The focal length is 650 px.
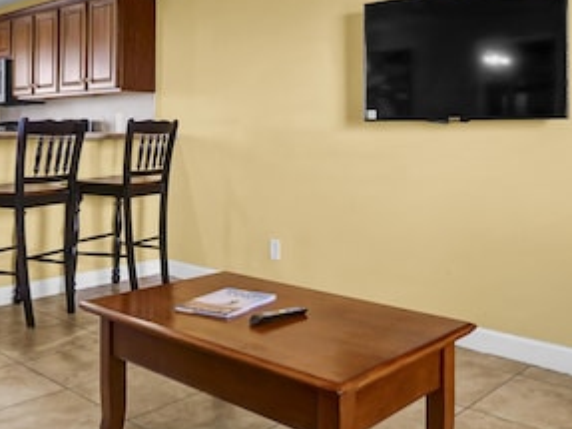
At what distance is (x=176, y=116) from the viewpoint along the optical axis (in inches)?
195

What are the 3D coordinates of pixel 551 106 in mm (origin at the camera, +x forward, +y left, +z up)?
(2849, -1207, 487)

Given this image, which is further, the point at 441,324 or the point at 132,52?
the point at 132,52

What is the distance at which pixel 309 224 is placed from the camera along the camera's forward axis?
4072 mm

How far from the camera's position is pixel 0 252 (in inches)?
163

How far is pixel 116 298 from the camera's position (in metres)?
2.46

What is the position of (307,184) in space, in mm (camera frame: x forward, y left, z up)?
(4054, -143, 192)

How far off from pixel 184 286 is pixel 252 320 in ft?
1.92

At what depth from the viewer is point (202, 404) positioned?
110 inches

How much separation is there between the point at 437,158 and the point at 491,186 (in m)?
0.34

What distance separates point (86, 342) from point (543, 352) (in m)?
2.28

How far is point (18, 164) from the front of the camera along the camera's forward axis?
12.0ft

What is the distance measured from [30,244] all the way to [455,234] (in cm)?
272

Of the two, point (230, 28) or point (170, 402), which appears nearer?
point (170, 402)

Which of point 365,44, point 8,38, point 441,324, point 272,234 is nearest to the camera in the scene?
point 441,324

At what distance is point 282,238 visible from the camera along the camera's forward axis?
167 inches

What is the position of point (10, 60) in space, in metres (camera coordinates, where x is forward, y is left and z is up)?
(6.14, 2.51, 1.43)

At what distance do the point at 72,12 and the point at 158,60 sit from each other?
35.8 inches

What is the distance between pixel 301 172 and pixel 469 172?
3.83 ft

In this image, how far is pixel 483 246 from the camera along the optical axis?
128 inches

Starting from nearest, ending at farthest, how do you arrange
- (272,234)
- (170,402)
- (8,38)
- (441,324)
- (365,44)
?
(441,324) → (170,402) → (365,44) → (272,234) → (8,38)

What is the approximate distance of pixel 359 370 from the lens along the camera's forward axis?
173 centimetres

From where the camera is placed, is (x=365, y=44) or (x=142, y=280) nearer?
(x=365, y=44)
